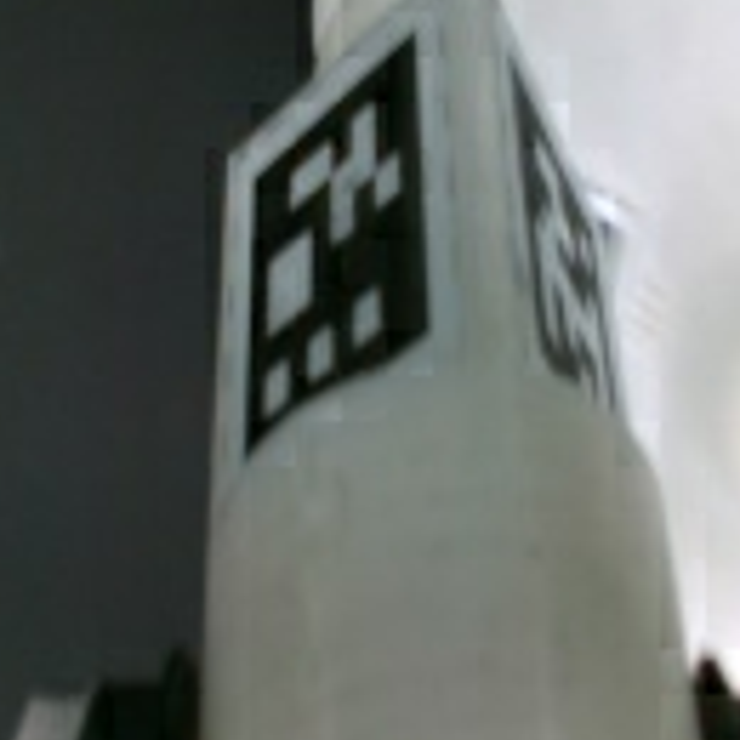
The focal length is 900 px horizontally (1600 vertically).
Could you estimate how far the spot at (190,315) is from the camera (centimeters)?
21.1 cm
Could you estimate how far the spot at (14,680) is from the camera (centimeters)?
22.3 cm
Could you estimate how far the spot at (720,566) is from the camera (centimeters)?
21.4 cm
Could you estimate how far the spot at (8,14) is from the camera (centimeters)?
20.1 cm
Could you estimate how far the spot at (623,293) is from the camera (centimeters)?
20.5 cm
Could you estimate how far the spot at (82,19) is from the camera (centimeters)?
20.1 cm
